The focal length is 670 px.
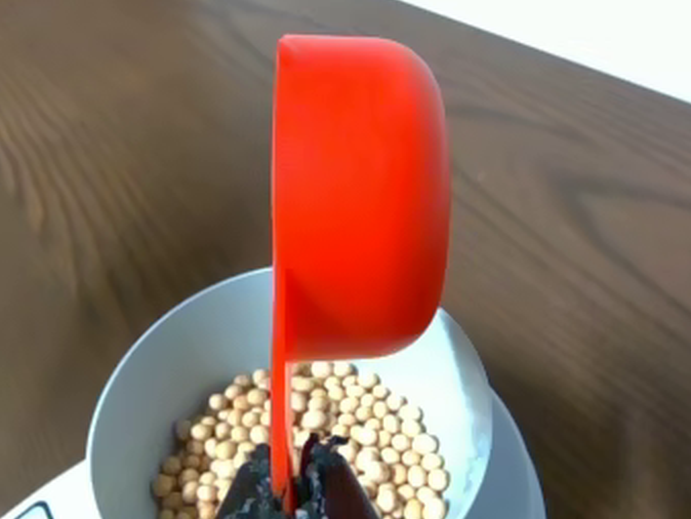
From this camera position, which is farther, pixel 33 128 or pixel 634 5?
pixel 33 128

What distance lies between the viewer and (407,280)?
10.4 centimetres

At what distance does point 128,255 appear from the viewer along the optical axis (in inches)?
15.20

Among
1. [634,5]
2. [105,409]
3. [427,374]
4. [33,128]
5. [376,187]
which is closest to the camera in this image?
[376,187]

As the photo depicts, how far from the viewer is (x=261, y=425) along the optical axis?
0.230 meters

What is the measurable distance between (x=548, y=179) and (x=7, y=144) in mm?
401

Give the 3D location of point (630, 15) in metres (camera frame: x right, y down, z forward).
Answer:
(0.167, -0.144, 0.415)

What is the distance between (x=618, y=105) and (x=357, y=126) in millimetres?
367

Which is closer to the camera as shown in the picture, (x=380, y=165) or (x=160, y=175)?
(x=380, y=165)

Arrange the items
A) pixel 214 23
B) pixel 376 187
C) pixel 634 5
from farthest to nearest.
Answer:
pixel 214 23
pixel 634 5
pixel 376 187

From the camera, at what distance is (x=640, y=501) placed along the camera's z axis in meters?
0.249

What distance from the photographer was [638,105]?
420mm

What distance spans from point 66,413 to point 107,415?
12.6cm

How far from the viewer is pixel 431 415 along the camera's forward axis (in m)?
0.228

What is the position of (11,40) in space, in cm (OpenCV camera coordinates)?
(-34.6, -22.7, 65.7)

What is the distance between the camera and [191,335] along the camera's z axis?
232 mm

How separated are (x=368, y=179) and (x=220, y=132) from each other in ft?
1.273

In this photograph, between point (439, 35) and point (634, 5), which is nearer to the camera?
point (634, 5)

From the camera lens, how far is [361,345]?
0.109 meters

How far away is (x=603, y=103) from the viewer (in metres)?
0.425

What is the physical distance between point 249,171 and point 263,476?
0.352 meters

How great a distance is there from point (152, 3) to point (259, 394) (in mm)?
548

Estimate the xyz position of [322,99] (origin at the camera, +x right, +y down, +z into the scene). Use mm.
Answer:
(-4, -25, 103)
